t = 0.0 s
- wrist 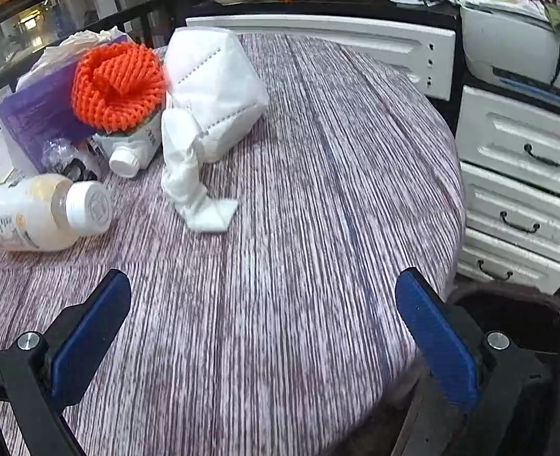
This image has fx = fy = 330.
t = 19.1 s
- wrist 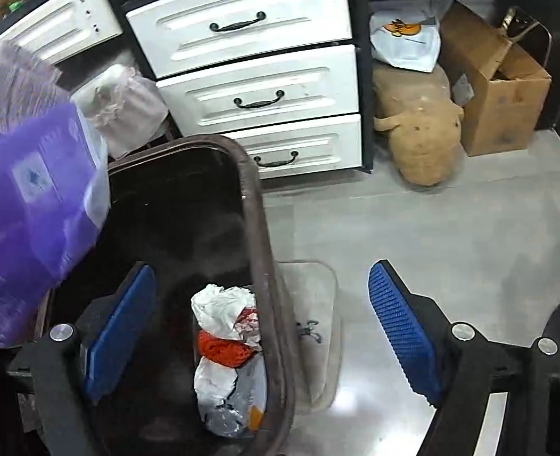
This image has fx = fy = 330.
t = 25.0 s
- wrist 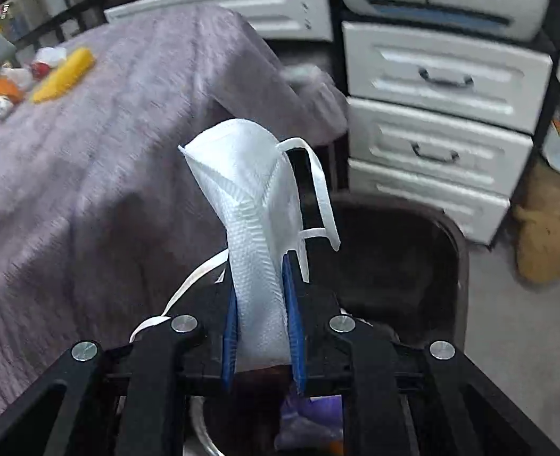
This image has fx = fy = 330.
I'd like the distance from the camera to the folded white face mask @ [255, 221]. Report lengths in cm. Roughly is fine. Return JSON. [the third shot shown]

{"estimate_cm": 11}

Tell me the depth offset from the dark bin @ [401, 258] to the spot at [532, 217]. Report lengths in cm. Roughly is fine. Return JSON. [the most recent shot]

{"estimate_cm": 26}

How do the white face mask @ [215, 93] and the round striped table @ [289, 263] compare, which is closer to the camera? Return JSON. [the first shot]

{"estimate": "round striped table"}

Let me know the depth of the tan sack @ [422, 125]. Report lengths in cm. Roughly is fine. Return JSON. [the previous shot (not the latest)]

{"estimate_cm": 70}

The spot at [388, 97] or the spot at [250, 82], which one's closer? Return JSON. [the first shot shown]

{"estimate": "spot at [250, 82]"}

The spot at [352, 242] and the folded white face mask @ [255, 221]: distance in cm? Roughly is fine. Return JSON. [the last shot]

{"estimate_cm": 31}

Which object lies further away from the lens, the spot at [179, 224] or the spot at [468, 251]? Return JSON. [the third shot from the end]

{"estimate": "spot at [468, 251]"}

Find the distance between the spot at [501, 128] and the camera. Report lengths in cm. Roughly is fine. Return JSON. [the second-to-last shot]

{"estimate_cm": 75}

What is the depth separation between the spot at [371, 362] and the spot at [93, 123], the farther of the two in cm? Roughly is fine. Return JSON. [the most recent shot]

{"estimate_cm": 17}

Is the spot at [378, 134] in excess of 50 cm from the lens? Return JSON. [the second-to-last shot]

{"estimate": true}

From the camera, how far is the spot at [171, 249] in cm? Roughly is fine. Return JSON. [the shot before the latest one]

{"estimate_cm": 42}

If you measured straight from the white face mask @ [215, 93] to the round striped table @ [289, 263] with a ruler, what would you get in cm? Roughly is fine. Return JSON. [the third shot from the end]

{"estimate_cm": 15}

